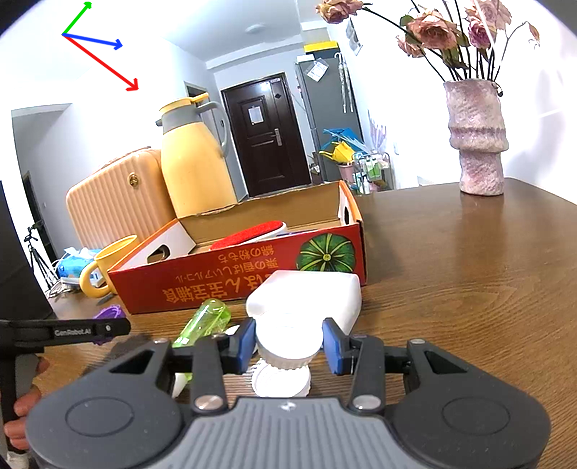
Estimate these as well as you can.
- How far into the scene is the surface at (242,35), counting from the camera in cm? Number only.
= 284.9
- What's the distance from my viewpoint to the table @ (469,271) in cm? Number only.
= 24.6
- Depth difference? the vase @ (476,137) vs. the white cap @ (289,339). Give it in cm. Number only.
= 24.5
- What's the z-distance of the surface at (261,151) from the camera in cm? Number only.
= 435.6
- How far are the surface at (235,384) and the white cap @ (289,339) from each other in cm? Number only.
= 9.3
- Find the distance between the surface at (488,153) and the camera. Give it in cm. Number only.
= 38.8
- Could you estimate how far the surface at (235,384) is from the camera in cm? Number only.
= 19.3
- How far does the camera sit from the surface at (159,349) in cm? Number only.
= 8.0
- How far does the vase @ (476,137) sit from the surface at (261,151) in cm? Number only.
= 438.4
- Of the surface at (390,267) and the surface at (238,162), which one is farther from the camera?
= surface at (238,162)
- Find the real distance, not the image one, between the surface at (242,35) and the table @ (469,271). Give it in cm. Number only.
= 430.4
